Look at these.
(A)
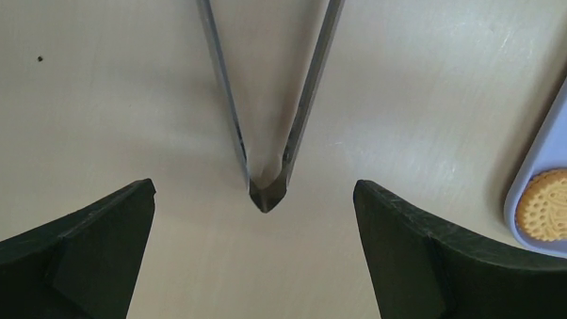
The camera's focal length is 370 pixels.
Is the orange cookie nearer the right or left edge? right
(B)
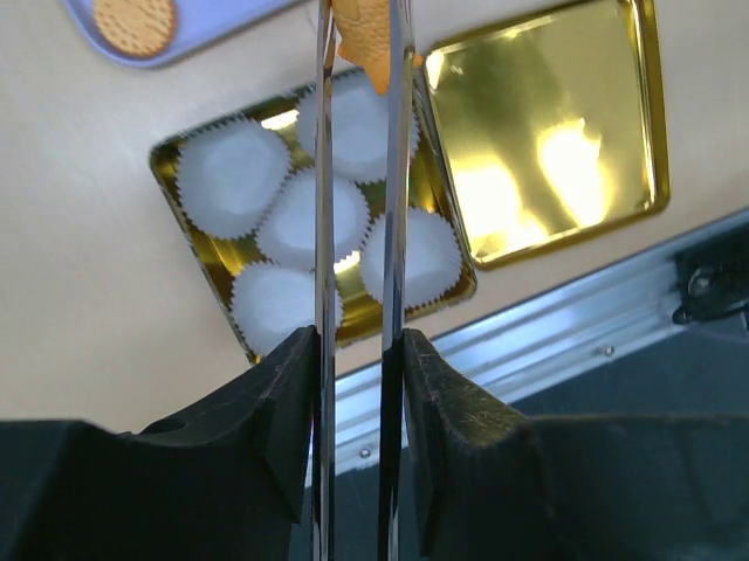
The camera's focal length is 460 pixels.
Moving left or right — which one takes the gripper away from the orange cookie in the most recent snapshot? right
